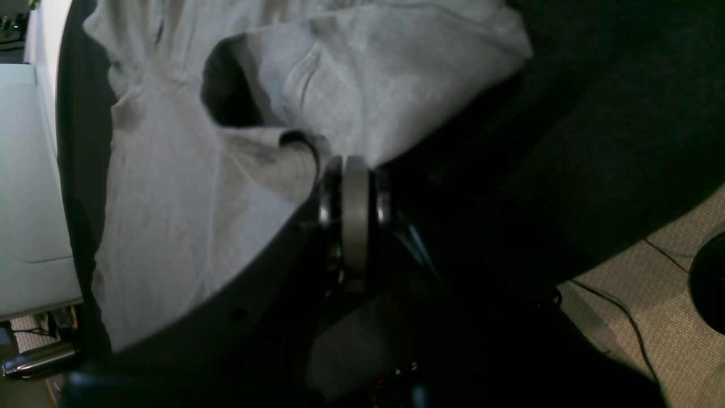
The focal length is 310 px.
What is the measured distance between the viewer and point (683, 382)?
0.620 m

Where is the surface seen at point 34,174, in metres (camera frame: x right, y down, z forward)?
(-0.746, -0.068, 0.692)

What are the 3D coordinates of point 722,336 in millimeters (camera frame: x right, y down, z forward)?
(689, 253, 578)

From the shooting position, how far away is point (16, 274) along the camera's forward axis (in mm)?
586

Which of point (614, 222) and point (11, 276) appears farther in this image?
point (11, 276)

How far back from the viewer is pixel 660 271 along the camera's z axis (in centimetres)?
62.7

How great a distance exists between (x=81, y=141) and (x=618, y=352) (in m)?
1.139

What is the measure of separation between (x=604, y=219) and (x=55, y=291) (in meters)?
0.871

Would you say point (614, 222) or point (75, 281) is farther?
point (75, 281)

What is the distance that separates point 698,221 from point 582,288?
0.815 ft

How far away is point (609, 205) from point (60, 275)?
2.892 ft

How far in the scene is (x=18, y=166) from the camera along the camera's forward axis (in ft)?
2.252

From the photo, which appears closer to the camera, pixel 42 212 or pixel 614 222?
pixel 614 222

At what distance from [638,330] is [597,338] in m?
0.080

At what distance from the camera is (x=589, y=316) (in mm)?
710

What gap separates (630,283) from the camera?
659mm

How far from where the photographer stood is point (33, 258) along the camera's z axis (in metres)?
0.612

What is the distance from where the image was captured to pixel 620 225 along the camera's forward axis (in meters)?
0.109

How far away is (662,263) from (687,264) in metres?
0.036

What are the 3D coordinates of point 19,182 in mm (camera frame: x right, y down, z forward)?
(-756, -47, 669)

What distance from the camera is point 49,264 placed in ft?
2.037
